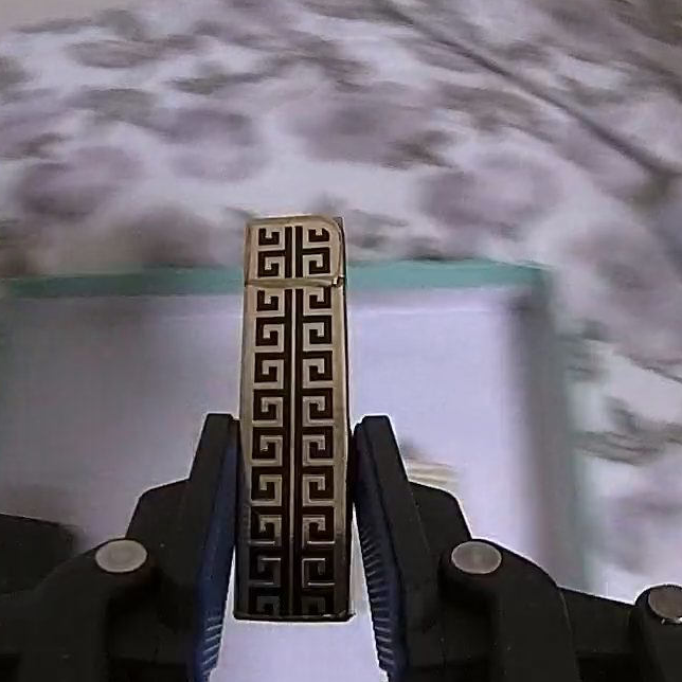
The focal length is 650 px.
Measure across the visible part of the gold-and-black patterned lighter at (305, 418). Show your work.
Real size ≈ 1.9 cm
Edge pixels: (240, 418), (347, 418)
Size in pixels = 347 − 240 = 107 px
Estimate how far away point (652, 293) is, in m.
0.264
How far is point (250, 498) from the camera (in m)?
0.106
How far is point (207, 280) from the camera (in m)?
0.264
